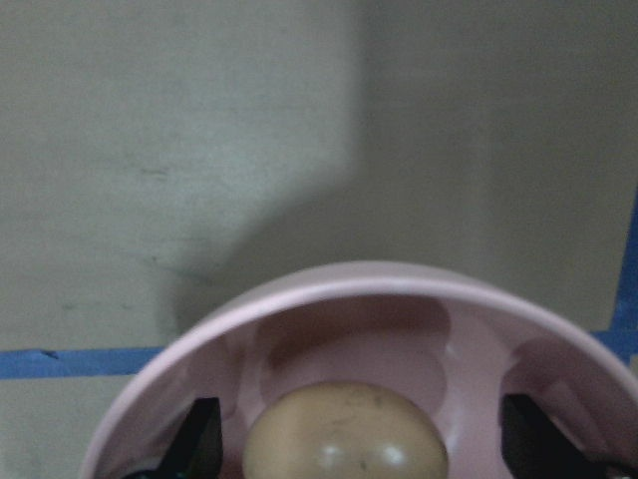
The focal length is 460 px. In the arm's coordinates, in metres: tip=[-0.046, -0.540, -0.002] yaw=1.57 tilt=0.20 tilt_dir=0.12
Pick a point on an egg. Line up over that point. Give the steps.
Egg: pixel (344, 429)
Spot straight below the gripper: (357, 406)
Error right in the picture ≈ -0.007 m
Error up in the picture ≈ 0.020 m, ignoring height (the point only appears below the landing spot because of the viewpoint)
Picture right, in the arm's axes = (cos(yaw), sin(yaw)) = (cos(1.57), sin(1.57)) = (0.001, 1.000)
Picture up, in the arm's axes = (-sin(yaw), cos(yaw)) = (-1.000, 0.001)
Move = error right × picture right + error up × picture up = -0.007 × (0.001, 1.000) + 0.020 × (-1.000, 0.001) = (-0.020, -0.007) m
Goal = tip + move = (-0.046, -0.540) + (-0.020, -0.007) = (-0.066, -0.547) m
Distance to move = √((-0.020)² + (-0.007)²) = 0.021 m
Already lined up (within 0.02 m)? 0.021 ≥ 0.02, so no
